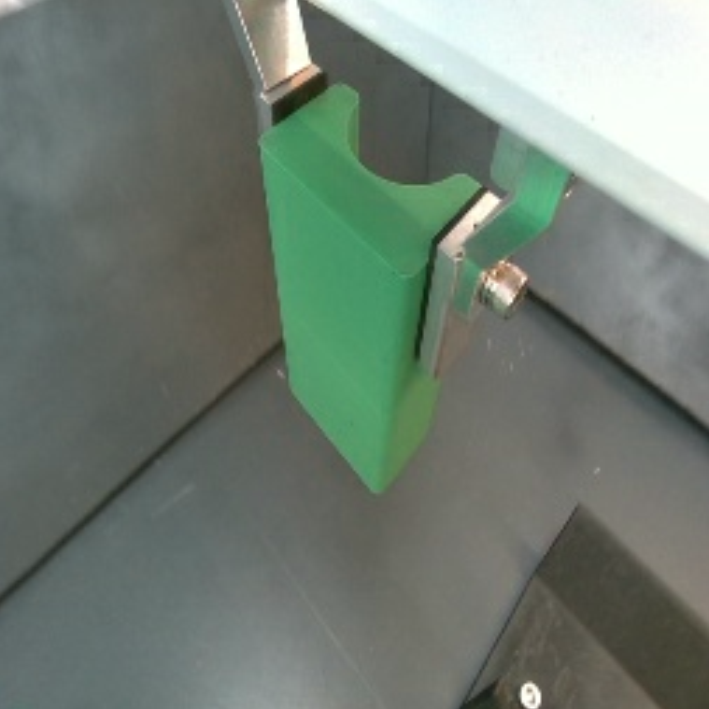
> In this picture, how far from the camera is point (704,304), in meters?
0.303 meters.
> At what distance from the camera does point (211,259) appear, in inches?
Its depth is about 11.8 inches.
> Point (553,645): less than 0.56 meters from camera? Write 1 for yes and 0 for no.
1
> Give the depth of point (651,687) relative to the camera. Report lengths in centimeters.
Roughly 22.8 centimeters.
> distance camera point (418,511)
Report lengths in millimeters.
About 280 millimeters from the camera.
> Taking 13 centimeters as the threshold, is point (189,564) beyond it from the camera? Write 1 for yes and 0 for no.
1
